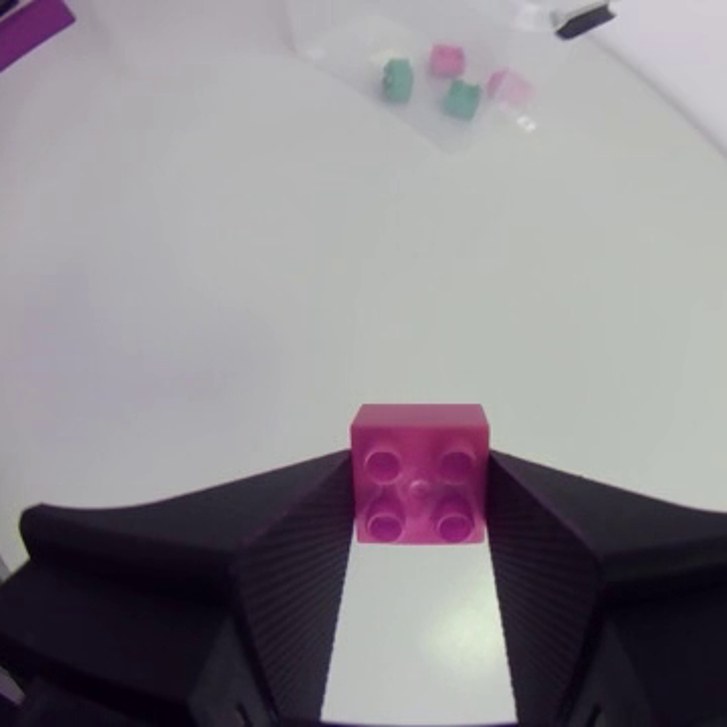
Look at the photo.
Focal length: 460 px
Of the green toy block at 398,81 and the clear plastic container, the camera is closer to the clear plastic container.
